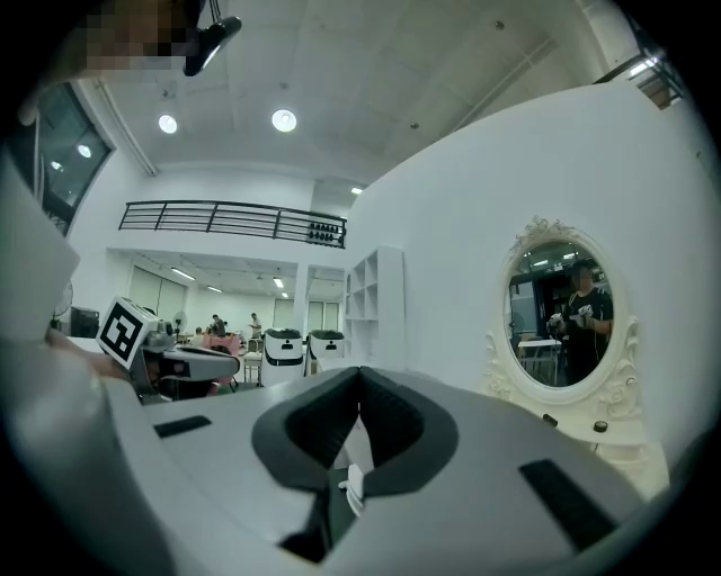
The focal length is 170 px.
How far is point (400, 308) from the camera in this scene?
4.574 ft

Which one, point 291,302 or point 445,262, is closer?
point 445,262

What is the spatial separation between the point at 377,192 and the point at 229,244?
115.74 inches

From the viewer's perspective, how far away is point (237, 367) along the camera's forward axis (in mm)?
200

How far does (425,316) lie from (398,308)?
0.277 m

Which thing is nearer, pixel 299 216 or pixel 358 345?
pixel 358 345

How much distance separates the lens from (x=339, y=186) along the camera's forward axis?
14.249 ft

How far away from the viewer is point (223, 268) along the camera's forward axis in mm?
3557

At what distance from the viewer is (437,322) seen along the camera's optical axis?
1037mm

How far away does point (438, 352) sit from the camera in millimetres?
986

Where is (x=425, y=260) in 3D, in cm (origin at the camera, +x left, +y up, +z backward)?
(-48.7, 19.1, -121.4)

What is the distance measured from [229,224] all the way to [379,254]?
3388mm

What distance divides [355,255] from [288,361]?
1916 millimetres

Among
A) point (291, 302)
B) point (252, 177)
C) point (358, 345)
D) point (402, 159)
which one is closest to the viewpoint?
point (358, 345)

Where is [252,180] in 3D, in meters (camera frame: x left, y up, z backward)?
(2.605, 2.577, -3.356)

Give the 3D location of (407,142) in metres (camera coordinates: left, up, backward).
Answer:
(-1.252, 3.807, -3.622)

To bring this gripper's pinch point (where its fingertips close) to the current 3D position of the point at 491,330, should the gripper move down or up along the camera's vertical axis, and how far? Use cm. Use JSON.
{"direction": "down", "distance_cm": 14.5}

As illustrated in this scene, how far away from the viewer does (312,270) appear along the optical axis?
3.768m

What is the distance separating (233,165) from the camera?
310.2 centimetres

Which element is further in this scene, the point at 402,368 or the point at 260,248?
the point at 260,248

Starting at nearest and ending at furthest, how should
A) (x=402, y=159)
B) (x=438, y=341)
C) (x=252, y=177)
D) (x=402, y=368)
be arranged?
(x=438, y=341)
(x=402, y=368)
(x=252, y=177)
(x=402, y=159)

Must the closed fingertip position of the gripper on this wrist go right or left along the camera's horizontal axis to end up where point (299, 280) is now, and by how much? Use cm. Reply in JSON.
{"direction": "left", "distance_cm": 115.9}

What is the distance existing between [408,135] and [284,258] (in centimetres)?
429.1

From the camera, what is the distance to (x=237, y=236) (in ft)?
9.523

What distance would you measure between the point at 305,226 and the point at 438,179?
9.676 feet

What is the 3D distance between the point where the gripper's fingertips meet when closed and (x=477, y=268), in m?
0.946

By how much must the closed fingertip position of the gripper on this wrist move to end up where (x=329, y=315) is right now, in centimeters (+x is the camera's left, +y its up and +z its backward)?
(109.3, -102.1, -595.3)
